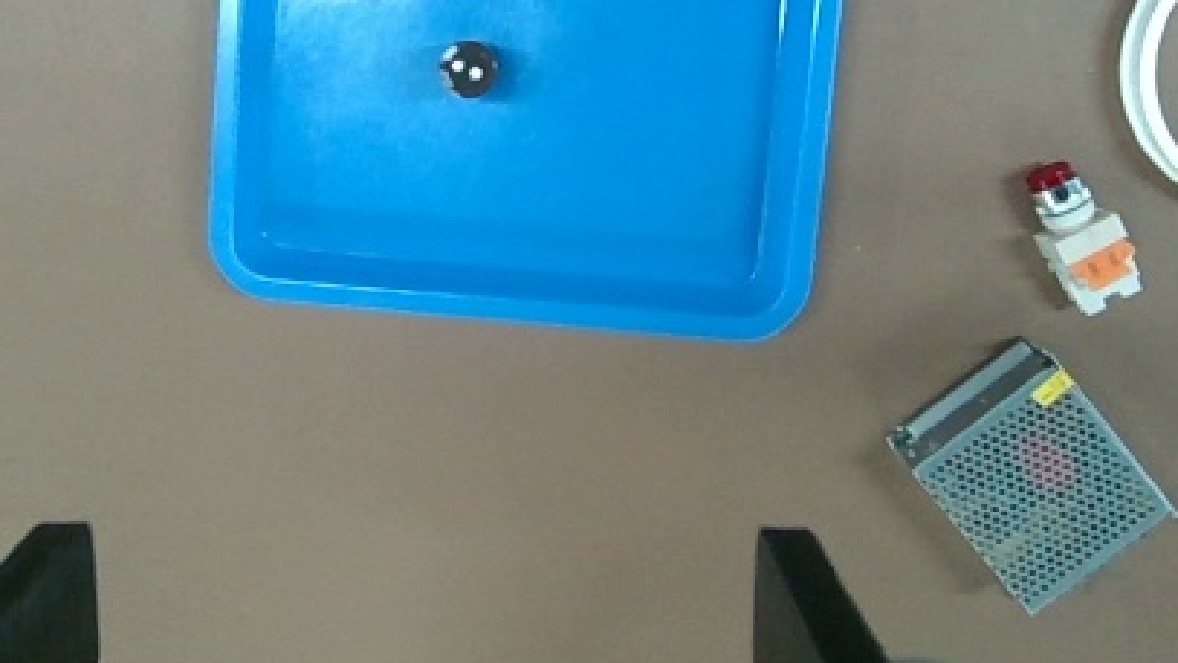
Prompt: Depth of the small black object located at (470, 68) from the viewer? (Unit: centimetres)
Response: About 59.9 centimetres from the camera.

